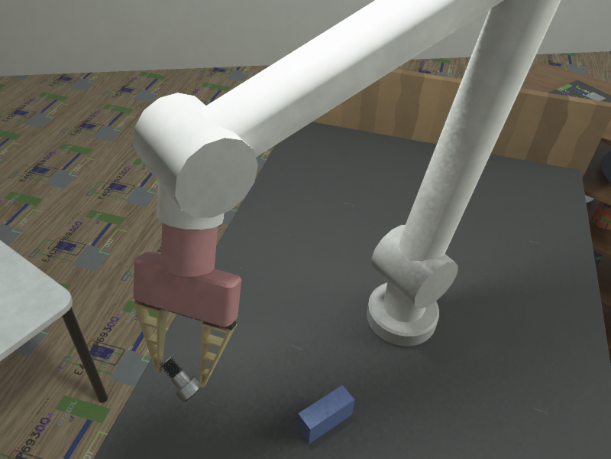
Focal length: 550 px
I'd like the distance from the camera to the block seen at [325, 414]. Answer in inches. 30.6
What is the depth value of the spot at [197, 129], in inches? 20.7
Give me the range from the camera to the spot at [404, 329]. Answer in inches. 35.6
depth of the spot at [104, 172]
Answer in inches. 96.7
The spot at [392, 268] or the bolt seen at [181, 379], farther from camera? spot at [392, 268]
The spot at [565, 406]: more than 70 inches from the lens or not? no
